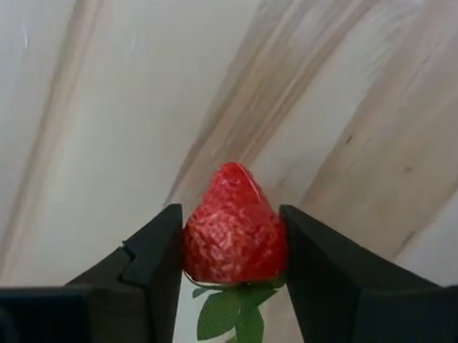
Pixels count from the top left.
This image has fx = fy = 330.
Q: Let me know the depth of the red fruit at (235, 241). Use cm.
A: approx. 8.8 centimeters
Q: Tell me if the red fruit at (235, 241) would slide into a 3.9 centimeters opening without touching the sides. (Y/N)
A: Y
